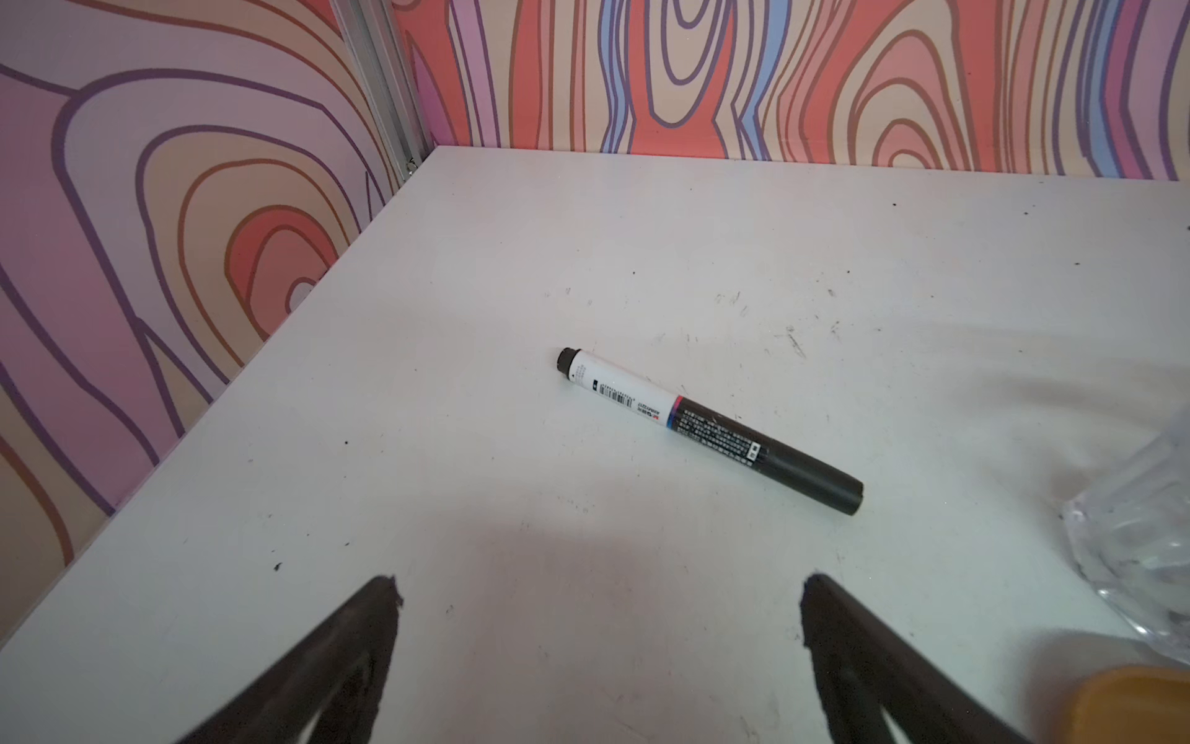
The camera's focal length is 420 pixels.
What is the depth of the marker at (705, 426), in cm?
18.1
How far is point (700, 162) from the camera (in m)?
0.363
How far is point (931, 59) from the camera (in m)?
0.330
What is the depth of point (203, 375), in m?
0.273
